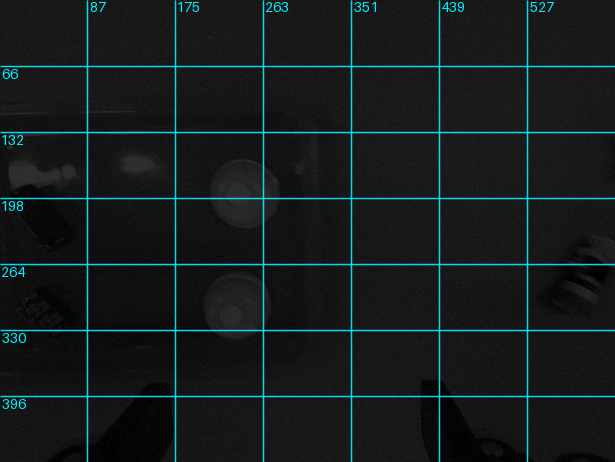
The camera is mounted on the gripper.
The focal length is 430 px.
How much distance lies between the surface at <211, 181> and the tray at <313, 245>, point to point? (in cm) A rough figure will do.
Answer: 12
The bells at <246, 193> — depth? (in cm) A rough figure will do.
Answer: 37
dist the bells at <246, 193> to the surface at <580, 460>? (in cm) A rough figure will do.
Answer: 31
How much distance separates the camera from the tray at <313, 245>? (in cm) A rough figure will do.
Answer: 39
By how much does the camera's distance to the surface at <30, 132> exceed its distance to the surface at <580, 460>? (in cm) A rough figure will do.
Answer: 32
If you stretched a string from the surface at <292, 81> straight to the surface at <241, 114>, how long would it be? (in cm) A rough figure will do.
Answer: 6
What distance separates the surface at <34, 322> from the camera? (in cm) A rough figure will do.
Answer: 40
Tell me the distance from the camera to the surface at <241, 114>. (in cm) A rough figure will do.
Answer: 39
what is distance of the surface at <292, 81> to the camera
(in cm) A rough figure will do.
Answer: 41
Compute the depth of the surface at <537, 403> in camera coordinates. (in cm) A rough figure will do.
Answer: 44
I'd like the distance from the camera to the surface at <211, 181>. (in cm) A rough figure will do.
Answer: 41
